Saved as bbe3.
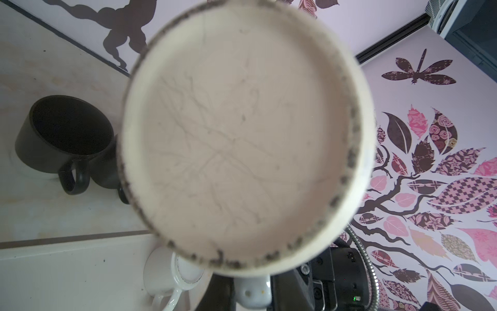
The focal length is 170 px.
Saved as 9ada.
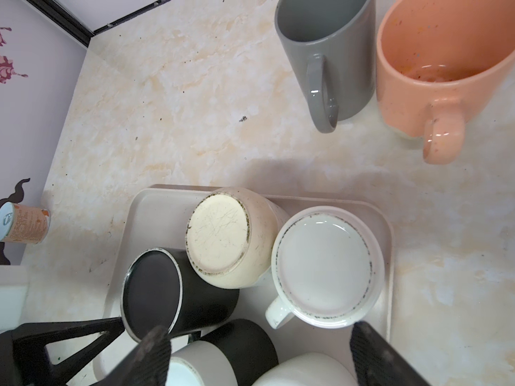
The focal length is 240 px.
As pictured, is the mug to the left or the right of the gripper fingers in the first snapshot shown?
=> Left
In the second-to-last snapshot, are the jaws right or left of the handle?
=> Right
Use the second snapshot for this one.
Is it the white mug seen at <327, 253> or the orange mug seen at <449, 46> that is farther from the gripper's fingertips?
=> The orange mug
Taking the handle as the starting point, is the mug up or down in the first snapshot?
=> Up
